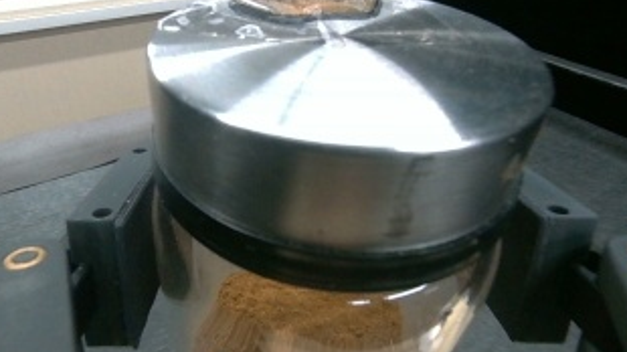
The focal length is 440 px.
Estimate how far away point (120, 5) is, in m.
1.402
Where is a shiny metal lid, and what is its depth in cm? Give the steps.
Location: (348, 110)
Edges: (154, 108), (534, 133)
Size in the image = sqrt((534 - 154)^2 + (133 - 108)^2) = 381 px
Real size ≈ 5.3 cm
Distance = focal length * real size / size in the image = 440 * 5.3 / 381 = 6.1 cm
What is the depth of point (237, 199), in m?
0.060
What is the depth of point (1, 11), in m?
1.293
